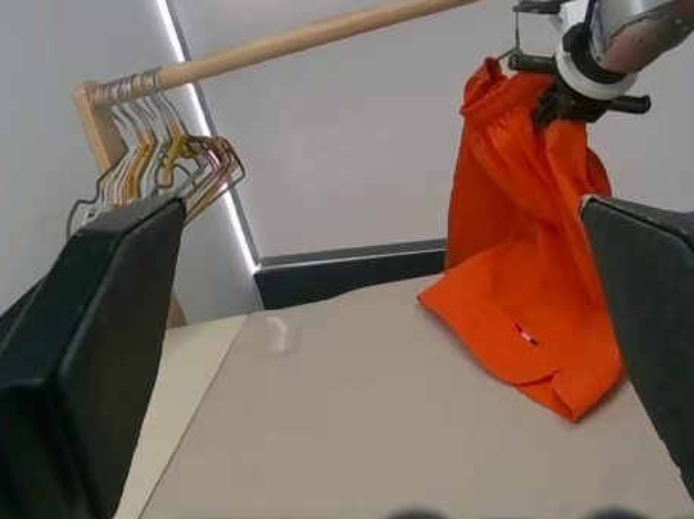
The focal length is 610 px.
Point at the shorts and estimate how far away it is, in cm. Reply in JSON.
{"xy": [529, 231], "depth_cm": 65.2}
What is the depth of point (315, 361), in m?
0.614
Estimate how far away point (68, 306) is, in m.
0.068
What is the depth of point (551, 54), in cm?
49.6
